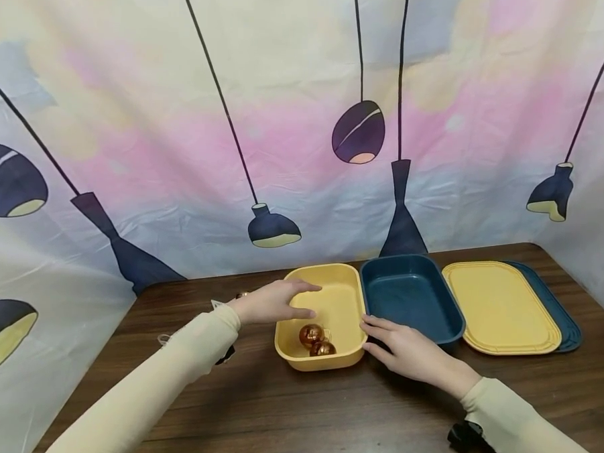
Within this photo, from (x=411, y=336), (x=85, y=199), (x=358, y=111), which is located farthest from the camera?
(x=85, y=199)

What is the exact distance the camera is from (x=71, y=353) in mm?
633

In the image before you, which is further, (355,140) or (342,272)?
(342,272)

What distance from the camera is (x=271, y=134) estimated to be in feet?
1.805

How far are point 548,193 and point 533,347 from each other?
0.351 m

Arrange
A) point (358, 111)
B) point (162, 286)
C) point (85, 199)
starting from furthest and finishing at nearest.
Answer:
point (162, 286) > point (85, 199) > point (358, 111)

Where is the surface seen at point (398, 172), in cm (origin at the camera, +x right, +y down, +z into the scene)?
(19.4, -12.2, 61.7)

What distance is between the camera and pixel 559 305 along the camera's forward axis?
549 mm

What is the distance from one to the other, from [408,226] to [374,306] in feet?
0.705

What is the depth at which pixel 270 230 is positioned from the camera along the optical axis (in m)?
0.707

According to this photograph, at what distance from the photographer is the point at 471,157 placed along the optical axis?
1.908ft

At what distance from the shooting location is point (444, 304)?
59.9cm

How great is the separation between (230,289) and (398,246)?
17.63 inches

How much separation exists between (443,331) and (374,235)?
27.0cm

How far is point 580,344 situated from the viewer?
19.07 inches

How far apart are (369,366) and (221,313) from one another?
10.97 inches

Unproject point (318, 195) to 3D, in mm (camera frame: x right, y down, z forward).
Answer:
(35, -70, 643)

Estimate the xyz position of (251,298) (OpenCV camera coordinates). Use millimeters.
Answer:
(-74, 118, 480)

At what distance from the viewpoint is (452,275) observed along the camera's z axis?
65.6 cm

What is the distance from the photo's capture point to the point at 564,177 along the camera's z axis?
56.4cm

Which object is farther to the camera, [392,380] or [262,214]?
[262,214]

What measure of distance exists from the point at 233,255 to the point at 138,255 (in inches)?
7.94
